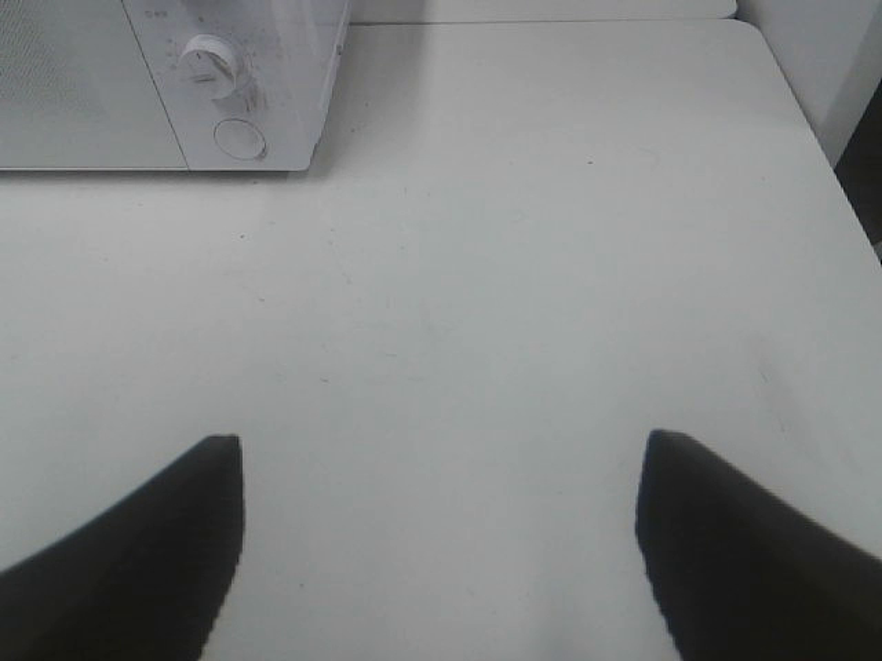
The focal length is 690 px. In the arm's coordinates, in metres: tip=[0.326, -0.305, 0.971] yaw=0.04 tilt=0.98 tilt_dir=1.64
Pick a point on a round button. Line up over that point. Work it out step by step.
Round button: at (240, 138)
Spot straight below the gripper: below the image
Offset right in the image ≈ -0.146 m
Offset up in the image ≈ 0.346 m
Image right, in the arm's axes = (cos(yaw), sin(yaw)) = (cos(0.04), sin(0.04)) = (0.999, 0.040)
Image up, in the arm's axes = (-sin(yaw), cos(yaw)) = (-0.040, 0.999)
Move = offset right × image right + offset up × image up = -0.146 × (0.999, 0.040) + 0.346 × (-0.040, 0.999) = (-0.160, 0.340) m
Target = tip + move = (0.326, -0.305) + (-0.160, 0.340) = (0.166, 0.035) m
Length of the move = √((-0.160)² + 0.340²) = 0.376 m
Already lined up (within 0.02 m)? 0.376 ≥ 0.02, so no
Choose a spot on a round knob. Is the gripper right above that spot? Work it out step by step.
Round knob: at (212, 65)
Spot straight below the gripper: below the image
Offset right in the image ≈ -0.145 m
Offset up in the image ≈ 0.334 m
Image right, in the arm's axes = (cos(yaw), sin(yaw)) = (cos(0.04), sin(0.04)) = (0.999, 0.040)
Image up, in the arm's axes = (-sin(yaw), cos(yaw)) = (-0.040, 0.999)
Move = offset right × image right + offset up × image up = -0.145 × (0.999, 0.040) + 0.334 × (-0.040, 0.999) = (-0.158, 0.328) m
Target = tip + move = (0.326, -0.305) + (-0.158, 0.328) = (0.168, 0.023) m
Length of the move = √((-0.158)² + 0.328²) = 0.364 m
Lined up (within 0.02 m)? 0.364 ≥ 0.02, so no
